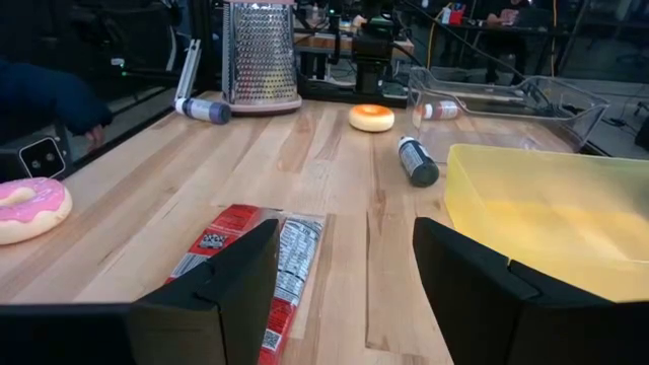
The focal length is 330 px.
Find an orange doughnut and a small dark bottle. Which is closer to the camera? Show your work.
Orange doughnut: pixel (372, 117), depth ~ 57.3 cm
Small dark bottle: pixel (418, 163), depth ~ 41.5 cm
Depths: 41.5 < 57.3
Answer: small dark bottle
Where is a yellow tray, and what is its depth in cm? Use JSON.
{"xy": [548, 217], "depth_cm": 38.0}
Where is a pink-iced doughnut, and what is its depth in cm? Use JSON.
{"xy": [30, 207], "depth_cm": 29.7}
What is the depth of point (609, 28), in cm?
376.6
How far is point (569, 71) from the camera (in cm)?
404.6
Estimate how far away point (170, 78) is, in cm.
76.9
